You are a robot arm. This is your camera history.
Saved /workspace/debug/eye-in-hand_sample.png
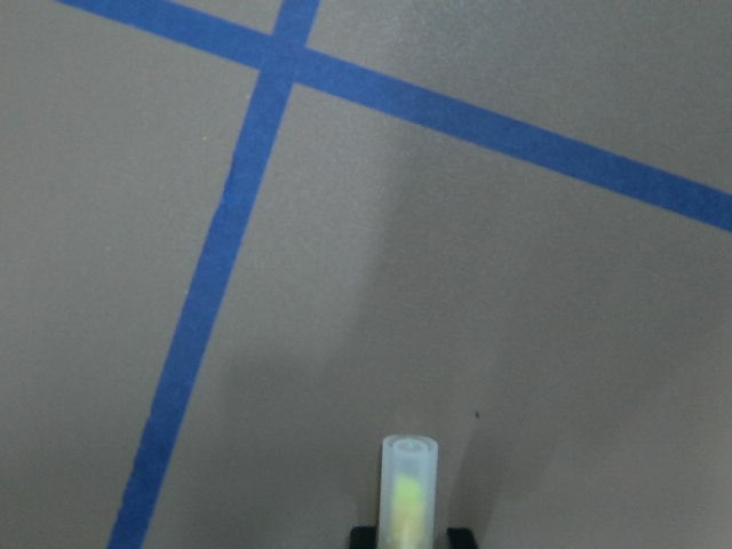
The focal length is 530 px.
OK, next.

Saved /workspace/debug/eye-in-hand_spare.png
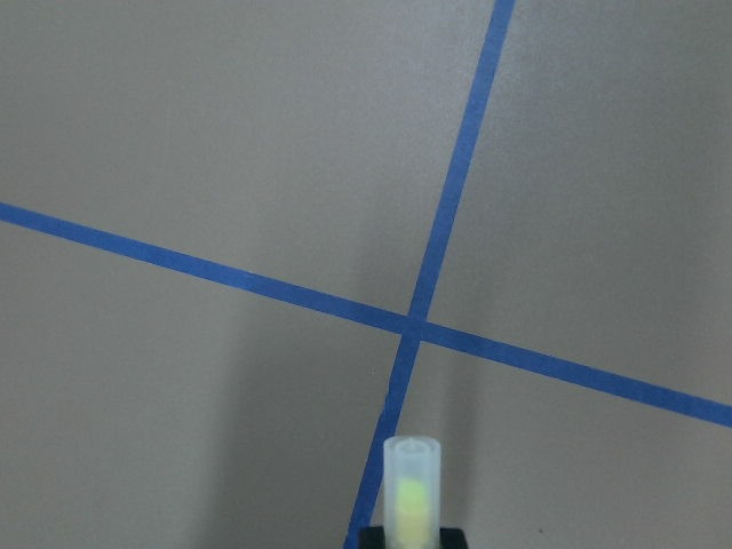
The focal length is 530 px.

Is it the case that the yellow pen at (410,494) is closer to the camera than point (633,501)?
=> yes
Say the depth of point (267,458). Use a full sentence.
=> From the lens, point (267,458) is about 28 cm away.
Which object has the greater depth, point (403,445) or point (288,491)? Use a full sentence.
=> Of the pair point (403,445) and point (288,491), the one farther out is point (288,491).
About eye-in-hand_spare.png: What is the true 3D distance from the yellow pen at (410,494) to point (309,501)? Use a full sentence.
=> Point (309,501) lies at a distance from the yellow pen at (410,494) of about 15 cm.
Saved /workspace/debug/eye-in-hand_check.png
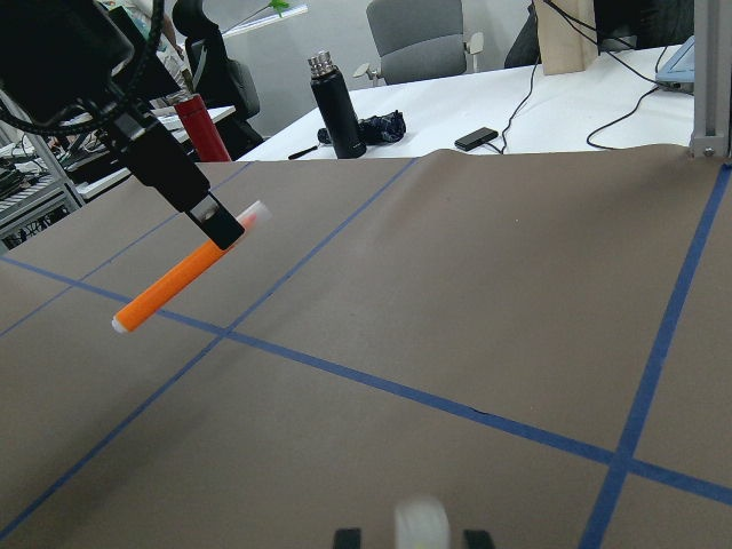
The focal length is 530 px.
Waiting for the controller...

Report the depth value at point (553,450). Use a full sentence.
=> Point (553,450) sits 33 cm from the camera.
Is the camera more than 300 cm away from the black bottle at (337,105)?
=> no
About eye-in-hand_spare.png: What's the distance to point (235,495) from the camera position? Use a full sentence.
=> The camera depth at point (235,495) is 28 cm.
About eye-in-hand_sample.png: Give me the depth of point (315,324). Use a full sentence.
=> Looking through the camera, point (315,324) is about 16 cm away.
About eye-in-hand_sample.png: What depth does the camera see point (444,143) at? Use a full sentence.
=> The depth of point (444,143) is 15 cm.
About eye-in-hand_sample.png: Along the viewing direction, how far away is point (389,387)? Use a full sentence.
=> The camera is separated from point (389,387) by 16 cm.
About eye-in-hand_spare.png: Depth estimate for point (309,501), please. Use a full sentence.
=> From the look of it, point (309,501) is 28 cm from the camera.
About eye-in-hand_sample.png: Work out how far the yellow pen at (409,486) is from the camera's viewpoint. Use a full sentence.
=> Along the camera's viewing axis, the yellow pen at (409,486) is 15 cm out.
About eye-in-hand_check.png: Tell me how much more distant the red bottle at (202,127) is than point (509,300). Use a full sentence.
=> The depth gap between point (509,300) and the farther red bottle at (202,127) is 73 cm.
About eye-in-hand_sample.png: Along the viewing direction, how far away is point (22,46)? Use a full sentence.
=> Looking through the camera, point (22,46) is about 15 cm away.
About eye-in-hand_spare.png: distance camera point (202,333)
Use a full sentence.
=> The estimated depth of point (202,333) from the camera is 29 cm.
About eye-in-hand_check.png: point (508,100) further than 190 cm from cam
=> no
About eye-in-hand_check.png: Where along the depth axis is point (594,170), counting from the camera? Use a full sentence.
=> Looking through the camera, point (594,170) is about 59 cm away.
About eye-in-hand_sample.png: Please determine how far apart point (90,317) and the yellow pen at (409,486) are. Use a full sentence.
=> The estimated distance from the yellow pen at (409,486) to point (90,317) is 11 cm.
